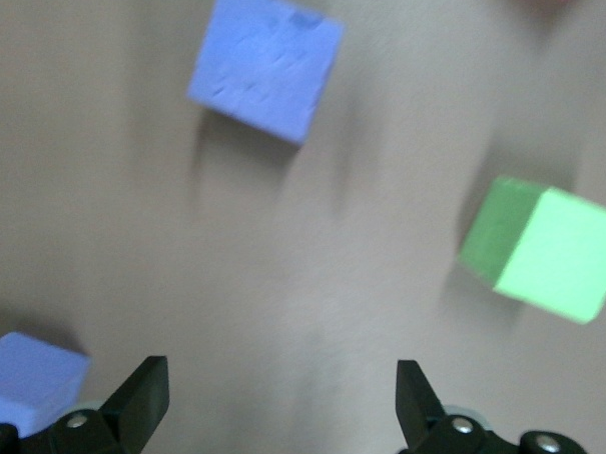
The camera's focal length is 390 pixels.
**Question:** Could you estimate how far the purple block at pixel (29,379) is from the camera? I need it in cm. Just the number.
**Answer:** 26

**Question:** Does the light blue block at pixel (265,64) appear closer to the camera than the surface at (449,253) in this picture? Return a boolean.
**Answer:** True

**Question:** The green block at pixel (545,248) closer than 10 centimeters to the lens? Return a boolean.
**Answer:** False

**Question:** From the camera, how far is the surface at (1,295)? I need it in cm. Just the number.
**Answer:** 28

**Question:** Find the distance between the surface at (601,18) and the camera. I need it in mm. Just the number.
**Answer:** 239

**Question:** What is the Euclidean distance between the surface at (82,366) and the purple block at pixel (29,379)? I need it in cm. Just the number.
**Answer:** 3

